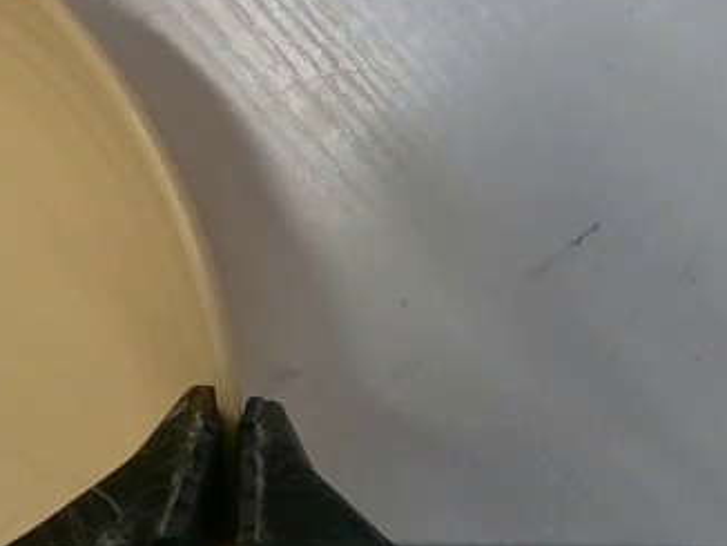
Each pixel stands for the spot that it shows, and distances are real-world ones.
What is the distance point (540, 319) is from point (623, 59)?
0.177ft

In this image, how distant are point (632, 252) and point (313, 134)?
0.228 ft

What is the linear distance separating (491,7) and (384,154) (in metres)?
0.035

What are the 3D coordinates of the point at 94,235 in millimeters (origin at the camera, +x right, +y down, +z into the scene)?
(-57, -8, 180)

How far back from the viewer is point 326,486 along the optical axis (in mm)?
100

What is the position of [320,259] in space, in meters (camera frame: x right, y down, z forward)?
(-0.010, -0.003, 0.188)

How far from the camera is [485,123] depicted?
0.601ft

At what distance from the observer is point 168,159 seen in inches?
6.92

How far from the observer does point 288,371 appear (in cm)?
19.2

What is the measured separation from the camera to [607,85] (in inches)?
7.12

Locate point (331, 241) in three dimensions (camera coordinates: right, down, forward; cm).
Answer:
(-0.7, -0.6, 18.8)

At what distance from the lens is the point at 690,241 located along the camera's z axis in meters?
0.184

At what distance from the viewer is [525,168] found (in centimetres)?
18.4

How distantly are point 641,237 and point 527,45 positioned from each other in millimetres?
45

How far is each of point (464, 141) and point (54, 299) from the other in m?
0.093

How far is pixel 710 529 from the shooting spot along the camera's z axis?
191 millimetres

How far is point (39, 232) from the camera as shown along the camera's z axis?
0.181m

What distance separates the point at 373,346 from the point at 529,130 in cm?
5.5
